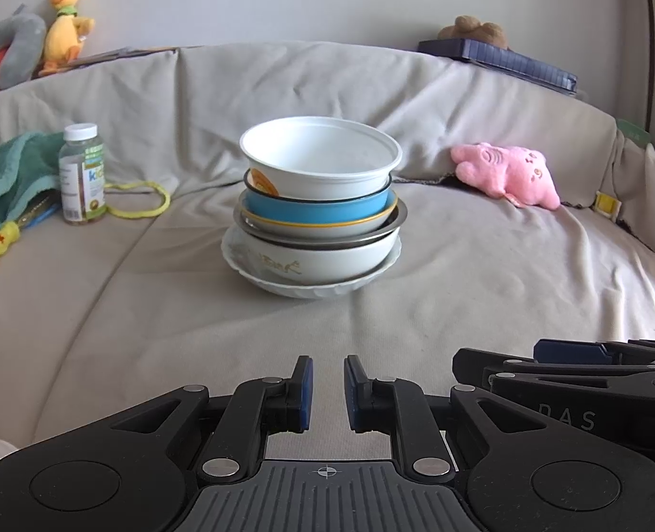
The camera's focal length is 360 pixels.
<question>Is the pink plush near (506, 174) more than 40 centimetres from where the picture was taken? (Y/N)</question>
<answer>Y</answer>
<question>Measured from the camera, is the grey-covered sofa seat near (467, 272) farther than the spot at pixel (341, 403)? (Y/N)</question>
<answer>Y</answer>
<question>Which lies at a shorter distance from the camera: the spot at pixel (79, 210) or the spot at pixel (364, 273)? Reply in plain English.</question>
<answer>From the camera's viewpoint, the closer of the spot at pixel (79, 210) and the spot at pixel (364, 273) is the spot at pixel (364, 273).</answer>
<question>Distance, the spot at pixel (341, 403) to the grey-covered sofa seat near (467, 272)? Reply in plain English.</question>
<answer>The Euclidean distance from the spot at pixel (341, 403) to the grey-covered sofa seat near (467, 272) measures 23.9 centimetres.</answer>
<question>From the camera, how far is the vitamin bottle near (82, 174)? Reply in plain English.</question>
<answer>Along the camera's viewing axis, the vitamin bottle near (82, 174) is 45.5 centimetres out.</answer>
